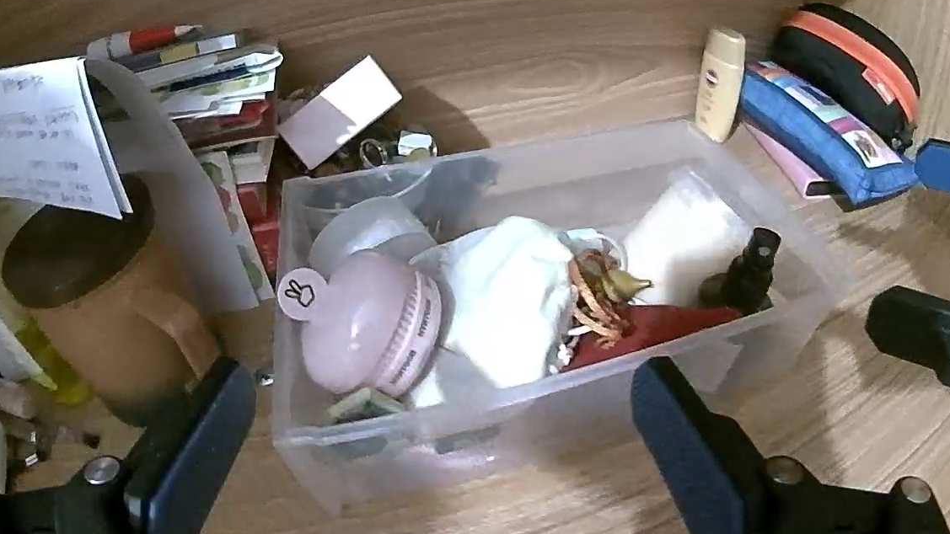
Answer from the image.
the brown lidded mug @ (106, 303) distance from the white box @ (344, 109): 0.173 metres
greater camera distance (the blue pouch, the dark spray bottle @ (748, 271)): The blue pouch
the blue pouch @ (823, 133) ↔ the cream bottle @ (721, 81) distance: 0.102 metres
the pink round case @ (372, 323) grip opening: 0.051 metres
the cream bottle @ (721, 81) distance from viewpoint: 0.383 metres
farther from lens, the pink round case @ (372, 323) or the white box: The white box
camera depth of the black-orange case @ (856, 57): 0.306 metres
